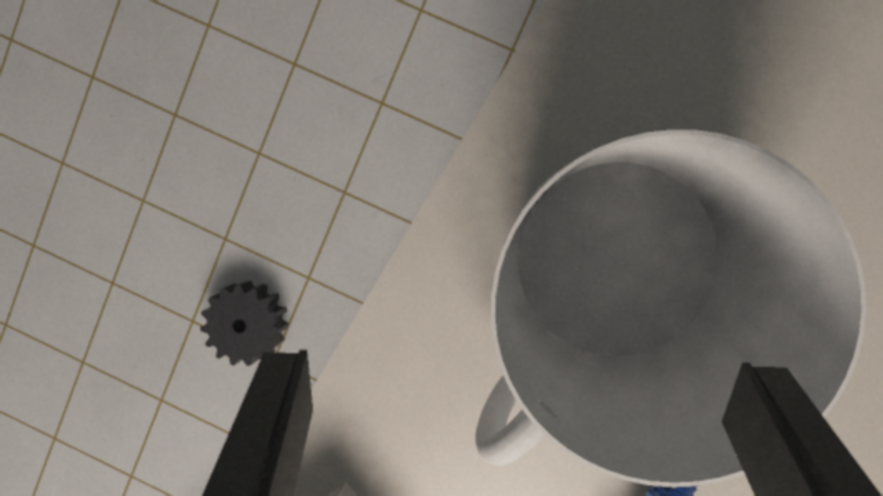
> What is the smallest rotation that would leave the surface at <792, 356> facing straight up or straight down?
88°
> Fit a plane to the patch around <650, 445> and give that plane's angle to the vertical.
2°
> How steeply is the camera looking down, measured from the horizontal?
81°
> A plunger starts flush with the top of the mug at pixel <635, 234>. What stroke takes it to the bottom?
10 cm
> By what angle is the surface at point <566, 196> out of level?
0°
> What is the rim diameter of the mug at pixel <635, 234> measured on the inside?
9 cm
